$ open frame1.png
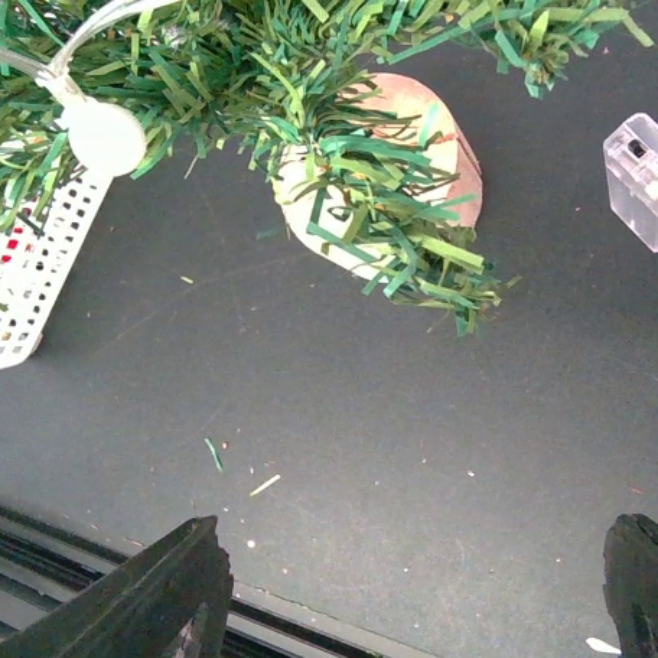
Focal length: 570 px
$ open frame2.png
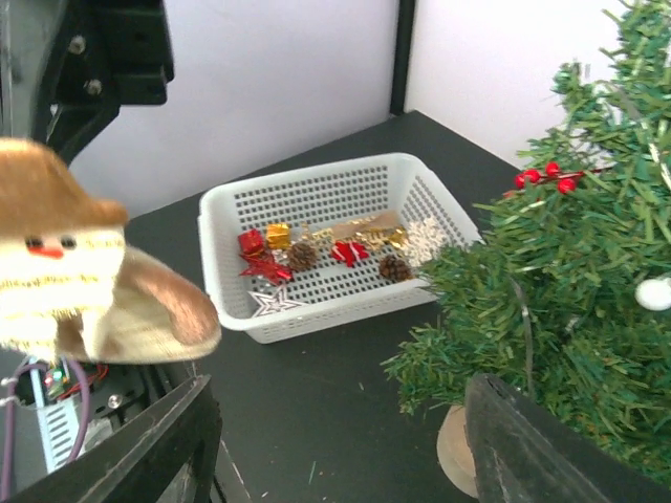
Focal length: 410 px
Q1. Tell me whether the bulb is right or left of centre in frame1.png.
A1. left

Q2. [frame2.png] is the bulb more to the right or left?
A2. right

